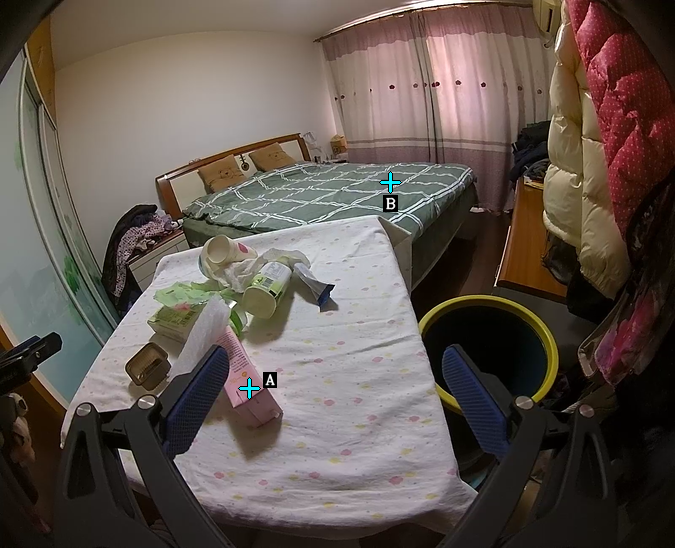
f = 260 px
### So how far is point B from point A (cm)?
174

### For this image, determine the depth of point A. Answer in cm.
22

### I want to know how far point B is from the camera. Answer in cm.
172

